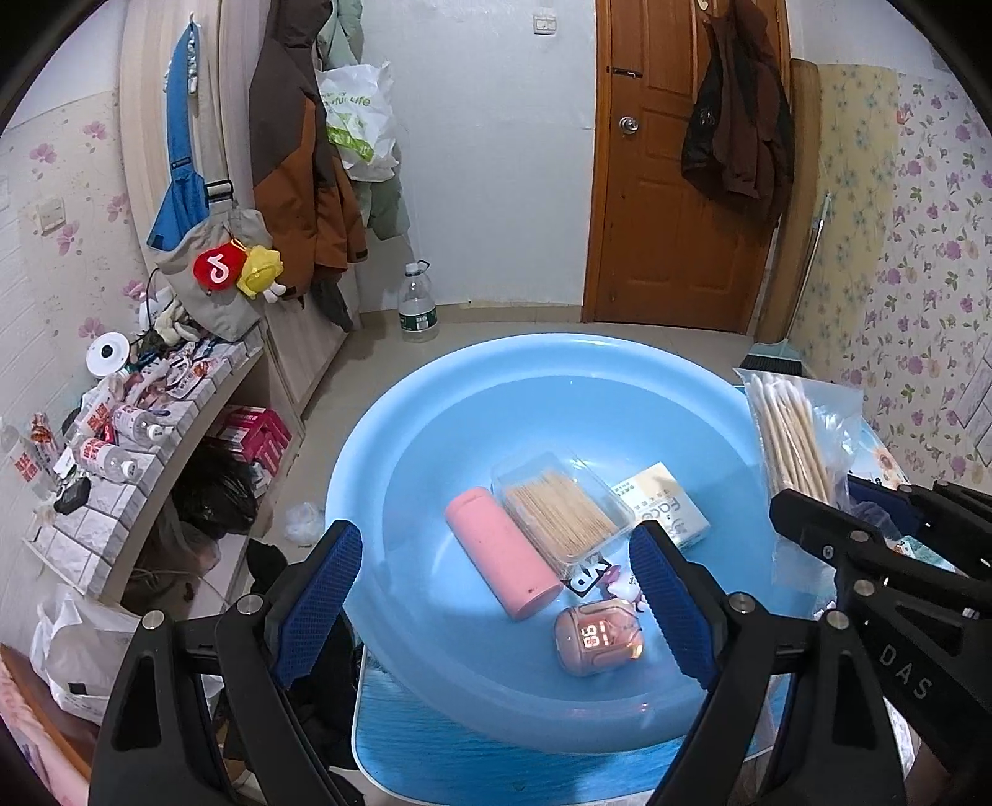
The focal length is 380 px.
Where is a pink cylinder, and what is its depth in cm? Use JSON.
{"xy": [511, 566], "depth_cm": 20.4}
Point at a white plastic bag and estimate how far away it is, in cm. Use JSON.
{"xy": [359, 127], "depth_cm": 71.6}
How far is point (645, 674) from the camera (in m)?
0.157
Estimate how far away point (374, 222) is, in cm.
112.8
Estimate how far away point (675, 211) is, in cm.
127.8
